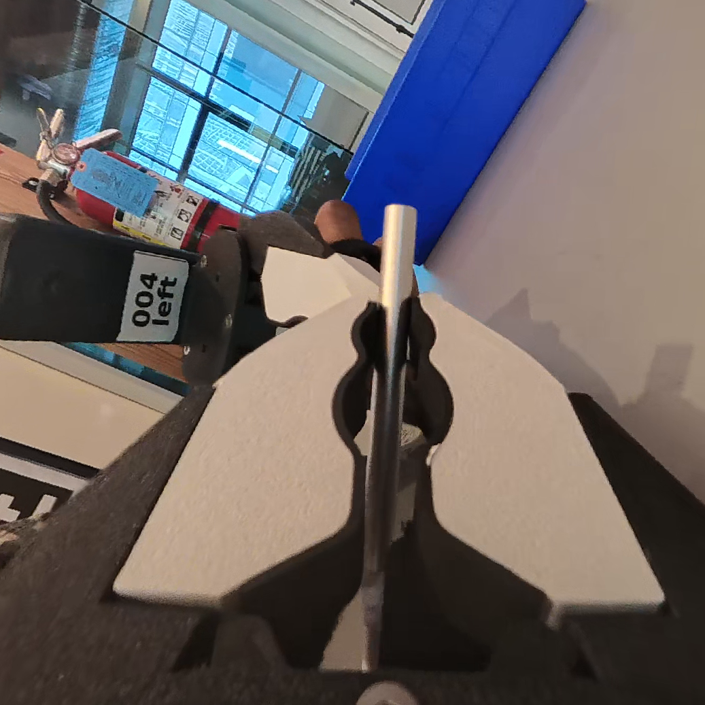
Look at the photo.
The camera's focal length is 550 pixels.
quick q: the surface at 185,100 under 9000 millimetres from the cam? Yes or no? yes
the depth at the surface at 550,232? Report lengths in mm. approximately 309 millimetres
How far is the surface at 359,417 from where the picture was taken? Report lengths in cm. approximately 11 centimetres
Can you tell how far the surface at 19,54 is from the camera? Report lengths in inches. approximately 124 inches
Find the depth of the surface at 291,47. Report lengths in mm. approximately 4501 millimetres
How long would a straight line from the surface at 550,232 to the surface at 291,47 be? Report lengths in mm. approximately 4885 millimetres
